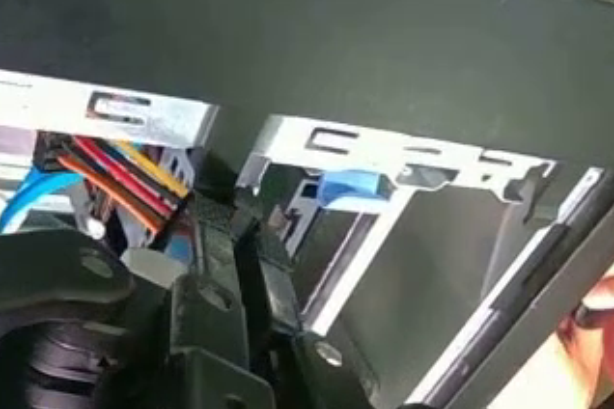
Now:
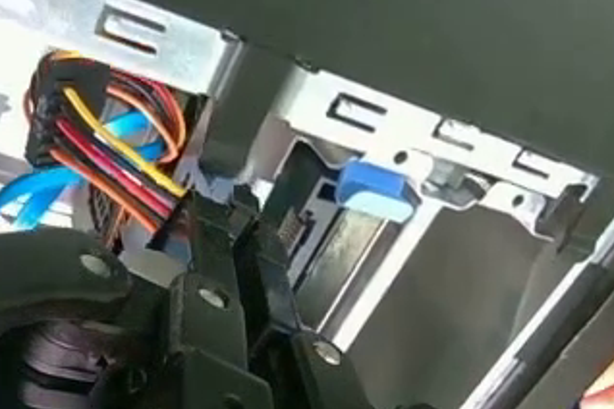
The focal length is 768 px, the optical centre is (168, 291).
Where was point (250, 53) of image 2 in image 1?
[230, 110]
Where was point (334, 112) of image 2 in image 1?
[312, 143]
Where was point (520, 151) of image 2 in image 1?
[483, 150]
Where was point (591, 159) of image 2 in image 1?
[548, 149]
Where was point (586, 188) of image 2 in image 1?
[547, 166]
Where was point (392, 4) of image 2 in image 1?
[359, 55]
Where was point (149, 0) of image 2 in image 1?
[134, 89]
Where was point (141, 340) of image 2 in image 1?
moved
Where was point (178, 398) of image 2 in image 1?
on the gripper
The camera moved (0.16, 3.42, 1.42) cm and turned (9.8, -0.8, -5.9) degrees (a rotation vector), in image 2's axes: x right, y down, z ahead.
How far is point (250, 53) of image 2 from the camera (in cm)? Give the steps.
Same point in image 1: (230, 110)
Lens distortion: small
Corrected for the turn = (230, 110) rotated by (-9.8, 0.8, 5.9) degrees = (250, 252)
Disparity in y = 252 - 53 = 199 px
Pixels from centre = 252 - 291 = -39 px
Depth = (focal length × move down - pixels from centre × move ahead) / disparity = (768 × 3.42 - (-39) × 1.42) / 199 = (2626.56 - (-55.38)) / 199 = 2681.94 / 199 = 13.5 cm
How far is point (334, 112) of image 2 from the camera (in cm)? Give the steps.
Same point in image 1: (312, 143)
Lens distortion: small
Corrected for the turn = (312, 143) rotated by (-9.8, 0.8, 5.9) degrees = (328, 292)
Disparity in y = 292 - 112 = 180 px
Pixels from centre = 292 - 291 = 1 px
Depth = (focal length × move down - pixels from centre × move ahead) / disparity = (768 × 3.42 - 1 × 1.42) / 180 = (2626.56 - 1.42) / 180 = 2625.14 / 180 = 14.6 cm
